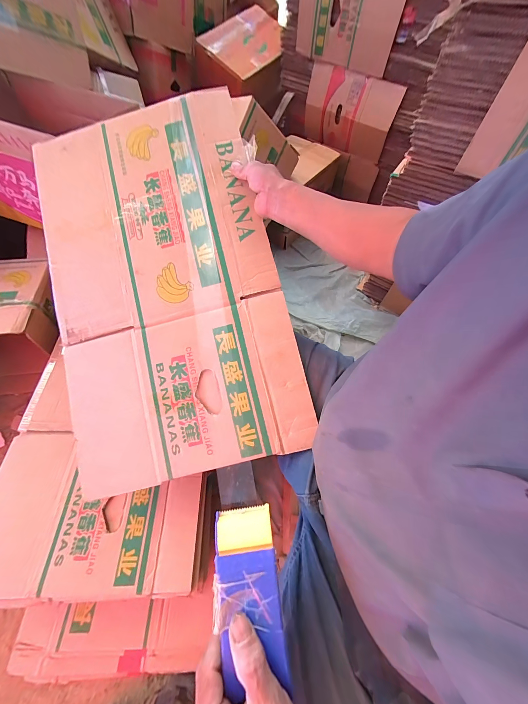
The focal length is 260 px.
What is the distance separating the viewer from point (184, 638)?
0.515m

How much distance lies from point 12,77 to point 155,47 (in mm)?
637

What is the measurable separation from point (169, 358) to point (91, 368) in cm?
14.6

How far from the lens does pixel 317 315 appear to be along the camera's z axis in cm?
102.2

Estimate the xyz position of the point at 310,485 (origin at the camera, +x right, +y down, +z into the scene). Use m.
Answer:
(0.066, 0.189, 0.369)

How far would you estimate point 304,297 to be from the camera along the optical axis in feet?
3.545

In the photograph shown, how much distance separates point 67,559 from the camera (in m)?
0.457

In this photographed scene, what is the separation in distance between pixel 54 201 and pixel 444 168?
931 millimetres

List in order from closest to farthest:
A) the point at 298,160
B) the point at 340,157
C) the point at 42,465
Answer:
the point at 42,465 < the point at 298,160 < the point at 340,157

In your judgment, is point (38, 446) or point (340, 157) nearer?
point (38, 446)

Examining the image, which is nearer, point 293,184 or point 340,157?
point 293,184

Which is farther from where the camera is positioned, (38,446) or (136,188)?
(38,446)

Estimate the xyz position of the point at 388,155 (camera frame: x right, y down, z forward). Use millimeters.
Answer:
(572, -902, 1205)

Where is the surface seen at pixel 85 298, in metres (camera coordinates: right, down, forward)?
(-0.321, -0.097, 0.472)

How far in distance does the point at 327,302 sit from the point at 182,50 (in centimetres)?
126.0

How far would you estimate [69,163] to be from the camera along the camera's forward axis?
0.514 metres

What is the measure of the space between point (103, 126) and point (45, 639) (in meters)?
0.999

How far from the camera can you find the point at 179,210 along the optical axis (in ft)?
1.549

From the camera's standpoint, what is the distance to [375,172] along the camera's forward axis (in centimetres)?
129.3

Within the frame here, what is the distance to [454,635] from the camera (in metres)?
0.163

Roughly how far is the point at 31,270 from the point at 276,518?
3.073 ft

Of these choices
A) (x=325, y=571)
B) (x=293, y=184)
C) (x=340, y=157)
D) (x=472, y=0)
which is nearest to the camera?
(x=325, y=571)

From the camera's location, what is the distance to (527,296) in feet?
0.545
